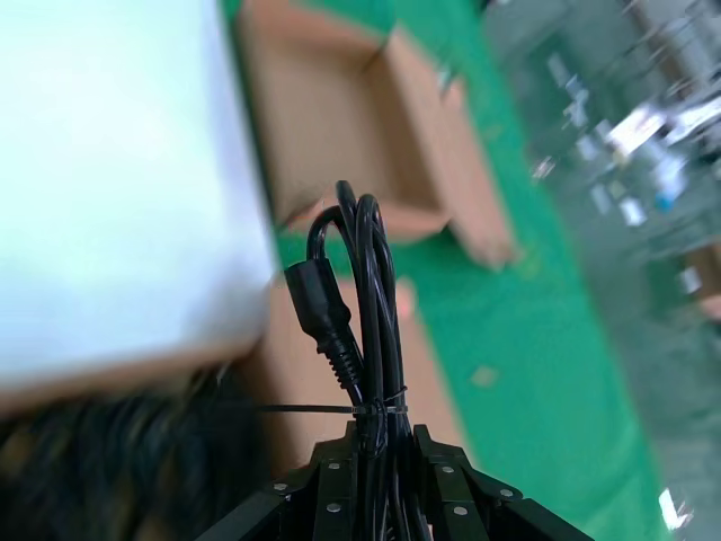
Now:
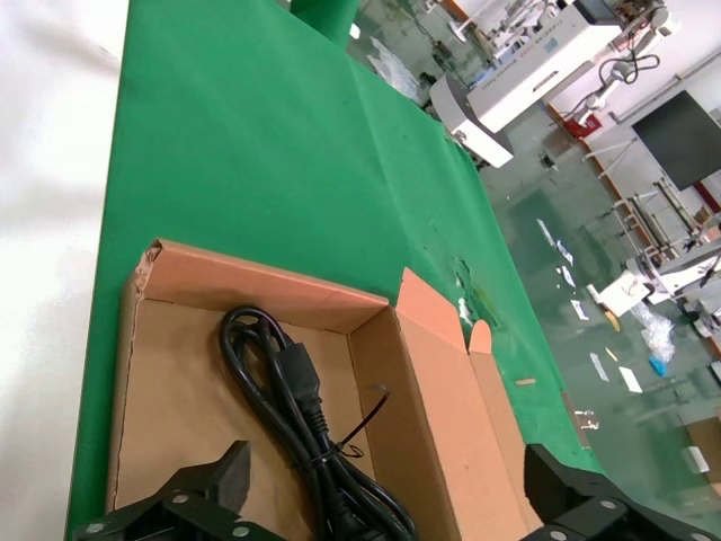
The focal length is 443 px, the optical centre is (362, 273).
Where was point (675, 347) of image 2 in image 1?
[683, 186]
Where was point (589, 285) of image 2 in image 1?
[599, 125]
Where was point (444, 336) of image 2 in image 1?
[423, 90]
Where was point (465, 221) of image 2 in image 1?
[448, 21]
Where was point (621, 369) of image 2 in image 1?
[621, 205]
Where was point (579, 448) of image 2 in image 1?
[529, 182]
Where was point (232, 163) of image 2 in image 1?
out of view
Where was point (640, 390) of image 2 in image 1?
[641, 224]
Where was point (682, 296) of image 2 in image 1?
[701, 137]
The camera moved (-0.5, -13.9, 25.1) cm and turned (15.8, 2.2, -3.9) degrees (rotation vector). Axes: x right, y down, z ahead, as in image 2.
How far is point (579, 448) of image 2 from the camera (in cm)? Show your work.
Same point in image 1: (529, 182)
Lens distortion: small
Corrected for the turn = (529, 182) rotated by (-15.8, -2.2, 3.9) degrees = (509, 316)
Shift in y = 316 − 448 = -132 px
Pixels from centre = 316 − 273 = 43 px
Depth = (focal length × move down − pixels from centre × move ahead) ÷ shift = (443 × (-13.9) − 43 × 25.1) ÷ (-132) = (-6157.7 − 1079.3) ÷ (-132) = -7237 ÷ (-132) = 54.8 cm
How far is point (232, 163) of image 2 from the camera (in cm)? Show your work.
Same point in image 1: out of view, so can't triangulate
Depth by eye ≈ 37.5 cm
